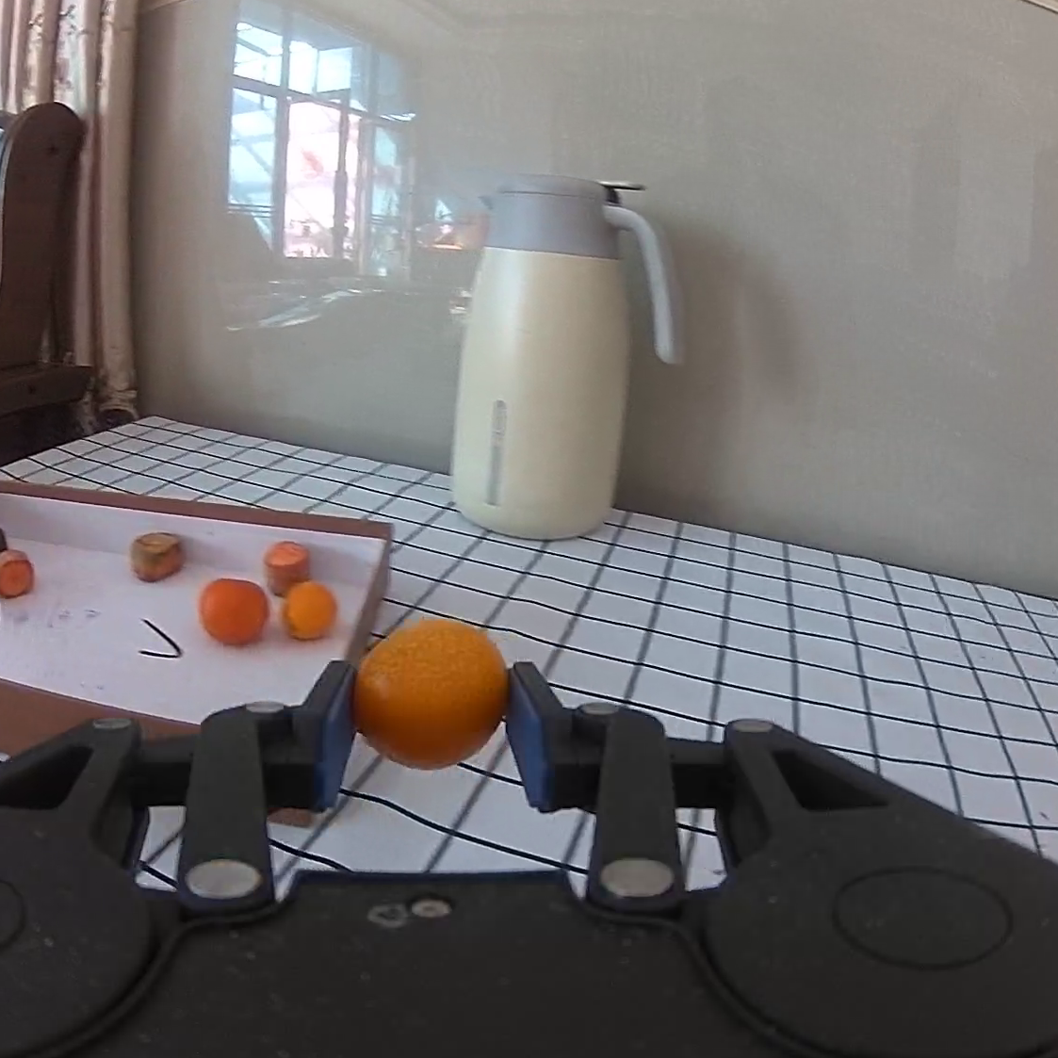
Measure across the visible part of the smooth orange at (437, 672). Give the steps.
Real size ≈ 3.0 cm
Edges: (408, 766), (454, 620)
Apparent size = sqrt((454 - 408)^2 + (766 - 620)^2) = 153 px
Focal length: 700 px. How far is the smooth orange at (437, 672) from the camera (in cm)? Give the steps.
Depth = focal length * real size / apparent size = 700 * 3.0 / 153 = 13.7 cm
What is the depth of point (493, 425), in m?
0.512
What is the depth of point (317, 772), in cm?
9.2
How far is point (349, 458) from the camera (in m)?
0.698
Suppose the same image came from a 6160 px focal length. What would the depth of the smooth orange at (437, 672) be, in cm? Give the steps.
Depth = focal length * real size / apparent size = 6160 * 3.0 / 153 = 120.8 cm
